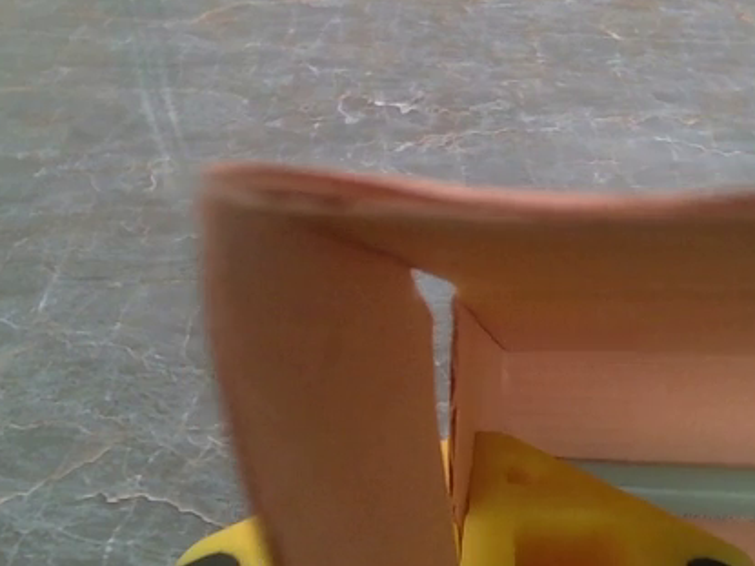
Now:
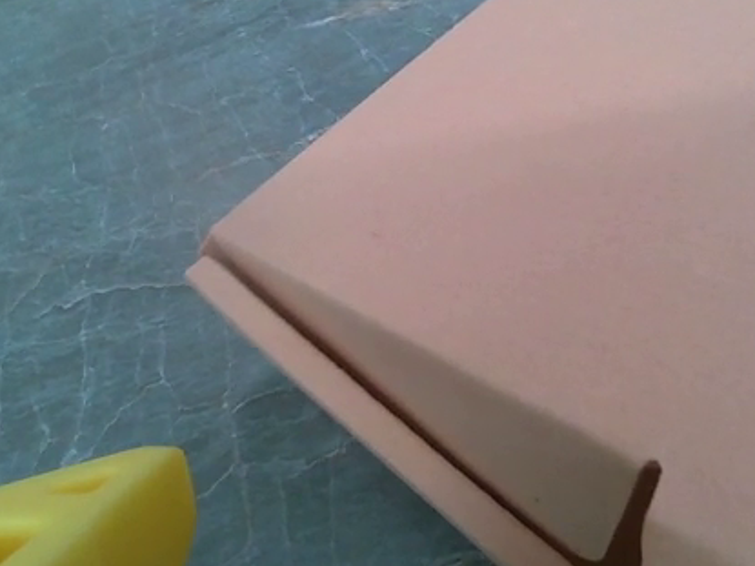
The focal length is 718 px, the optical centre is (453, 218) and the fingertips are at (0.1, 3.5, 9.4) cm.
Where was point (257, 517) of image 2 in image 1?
out of view
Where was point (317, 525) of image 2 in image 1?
out of view
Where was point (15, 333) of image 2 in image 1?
[49, 509]
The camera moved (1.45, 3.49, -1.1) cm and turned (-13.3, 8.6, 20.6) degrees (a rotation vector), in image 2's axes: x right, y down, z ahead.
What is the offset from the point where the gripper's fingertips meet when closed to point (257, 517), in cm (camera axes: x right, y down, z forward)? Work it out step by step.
Match in image 1: out of view, so can't triangulate
Depth by eye: about 14.3 cm
Right of the camera = (x - centre x) * depth / focal length = (257 - 453) * 14.3 / 718 = -3.9 cm
Down from the camera = (y - centre y) * depth / focal length = (517 - 218) * 14.3 / 718 = 6.0 cm
Offset = (right, down, depth) - fingertips = (-3.9, 6.0, 14.3) - (0.1, 3.5, 9.4) = (-4.0, 2.5, 4.9) cm
Between the fingers? no
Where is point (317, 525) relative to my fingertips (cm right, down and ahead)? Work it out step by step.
Match in image 1: out of view, so can't triangulate
Depth by eye: about 14.0 cm
Right of the camera = (x - centre x) * depth / focal length = (317 - 453) * 14.0 / 718 = -2.7 cm
Down from the camera = (y - centre y) * depth / focal length = (525 - 218) * 14.0 / 718 = 6.0 cm
Offset = (right, down, depth) - fingertips = (-2.7, 6.0, 14.0) - (0.1, 3.5, 9.4) = (-2.8, 2.5, 4.6) cm
Between the fingers? no
